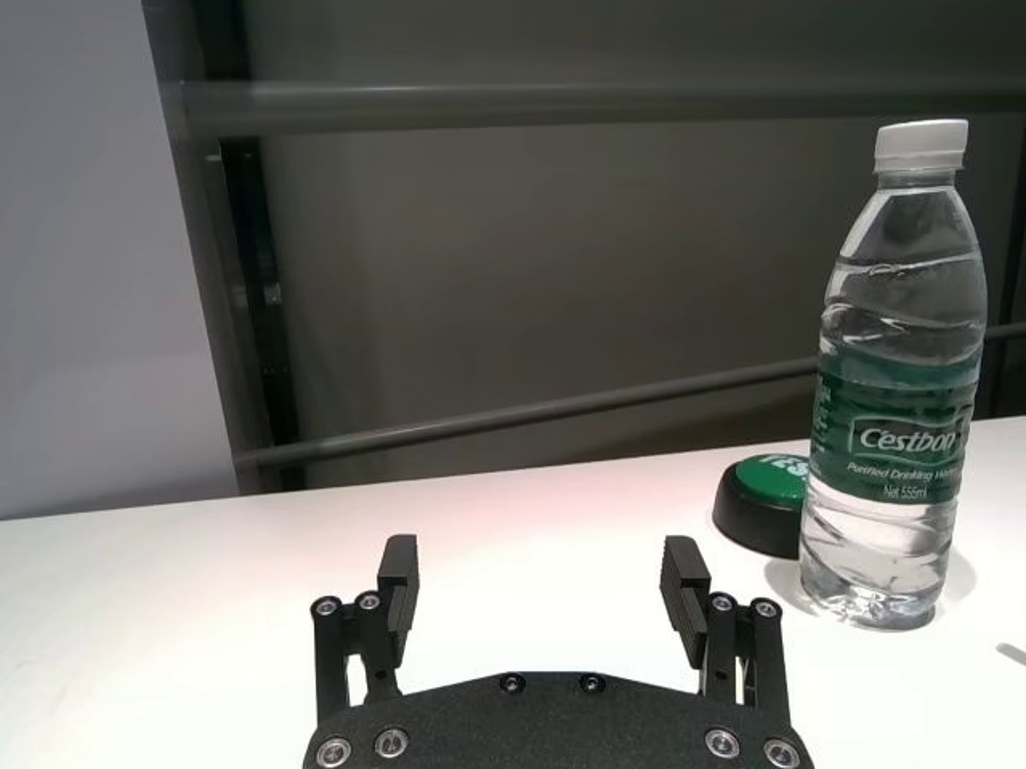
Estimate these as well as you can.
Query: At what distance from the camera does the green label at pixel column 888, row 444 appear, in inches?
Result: Approximately 10.2 inches.
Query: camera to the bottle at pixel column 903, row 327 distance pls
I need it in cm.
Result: I'd say 24.7 centimeters.
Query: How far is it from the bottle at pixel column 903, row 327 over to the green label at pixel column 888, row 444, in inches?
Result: Approximately 1.9 inches.
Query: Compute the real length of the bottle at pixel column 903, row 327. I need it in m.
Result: It's 0.217 meters long.
